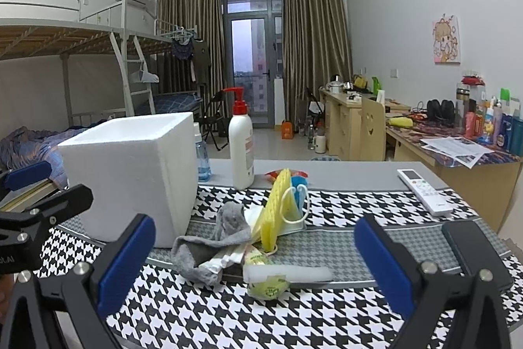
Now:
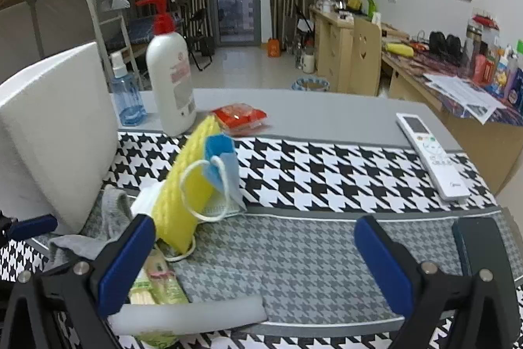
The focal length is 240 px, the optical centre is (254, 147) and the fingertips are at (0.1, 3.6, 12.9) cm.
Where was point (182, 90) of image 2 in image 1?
[250, 156]
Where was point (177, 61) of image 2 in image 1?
[249, 135]
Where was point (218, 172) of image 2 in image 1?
[299, 196]
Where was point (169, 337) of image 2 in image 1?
[282, 282]
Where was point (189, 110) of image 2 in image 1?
[252, 171]
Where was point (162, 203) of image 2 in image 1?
[269, 212]
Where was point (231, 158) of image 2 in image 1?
[304, 189]
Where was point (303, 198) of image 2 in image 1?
[340, 221]
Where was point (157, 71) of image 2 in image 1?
[236, 141]
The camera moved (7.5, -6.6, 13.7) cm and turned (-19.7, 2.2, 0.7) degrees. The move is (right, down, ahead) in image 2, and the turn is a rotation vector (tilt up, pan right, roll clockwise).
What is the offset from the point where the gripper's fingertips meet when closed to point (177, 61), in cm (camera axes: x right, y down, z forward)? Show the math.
Match in image 1: (249, 135)
Lens distortion: too large to triangulate
Depth ≈ 29.1 cm
Right of the camera ≈ -10.1 cm
Down from the camera ≈ -11.4 cm
Offset = (right, down, depth) - fingertips = (-10.1, -11.4, 29.1) - (0.1, 3.6, 12.9) = (-10.2, -15.0, 16.2) cm
Between the fingers? no
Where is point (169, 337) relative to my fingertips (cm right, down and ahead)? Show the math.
Match in image 1: (282, 282)
Lens distortion: too large to triangulate
Depth ≈ 10.9 cm
Right of the camera ≈ -5.4 cm
Down from the camera ≈ 11.9 cm
Offset = (right, down, depth) - fingertips = (-5.4, 11.9, 10.9) - (0.1, 3.6, 12.9) = (-5.5, 8.3, -2.0) cm
Between the fingers? no
